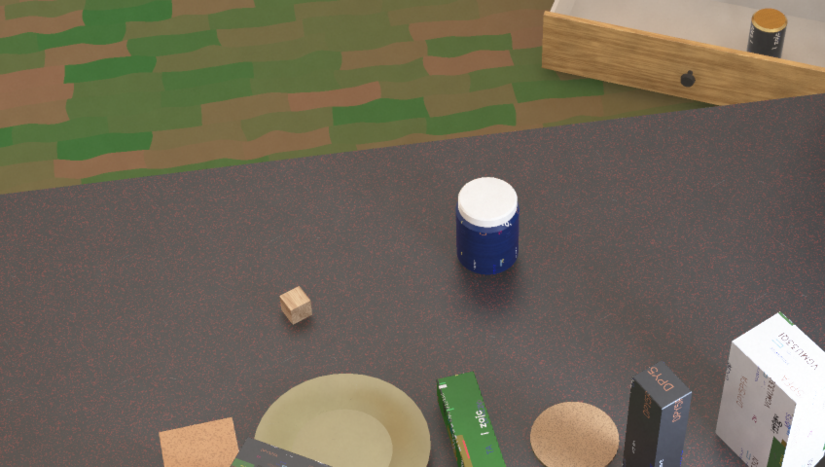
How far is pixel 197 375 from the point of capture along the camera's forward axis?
195.5 centimetres

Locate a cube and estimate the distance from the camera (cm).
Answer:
[296,305], 198.4 cm

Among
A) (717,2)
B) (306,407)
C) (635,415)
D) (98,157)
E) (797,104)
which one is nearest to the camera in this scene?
(635,415)

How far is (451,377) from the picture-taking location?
189.0 cm

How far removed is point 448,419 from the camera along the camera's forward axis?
1865mm

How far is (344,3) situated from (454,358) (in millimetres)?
1604

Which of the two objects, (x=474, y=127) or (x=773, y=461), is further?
(x=474, y=127)

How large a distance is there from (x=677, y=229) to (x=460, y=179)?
0.279m

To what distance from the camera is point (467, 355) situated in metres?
1.961

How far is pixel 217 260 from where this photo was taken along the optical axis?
2068 mm

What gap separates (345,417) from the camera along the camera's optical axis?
6.246 feet

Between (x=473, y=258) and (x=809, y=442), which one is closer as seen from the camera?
(x=809, y=442)

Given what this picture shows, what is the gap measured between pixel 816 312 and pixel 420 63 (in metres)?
1.461

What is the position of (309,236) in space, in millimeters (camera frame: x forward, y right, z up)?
(2088, -126, -4)

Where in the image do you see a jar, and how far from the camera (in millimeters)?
[487, 226], 1970 millimeters

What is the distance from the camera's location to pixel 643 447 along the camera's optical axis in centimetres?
175.6

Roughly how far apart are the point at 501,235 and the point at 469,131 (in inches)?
47.75

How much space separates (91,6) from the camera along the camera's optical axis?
3450mm

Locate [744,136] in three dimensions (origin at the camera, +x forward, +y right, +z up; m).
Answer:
(2.177, 0.426, 0.124)
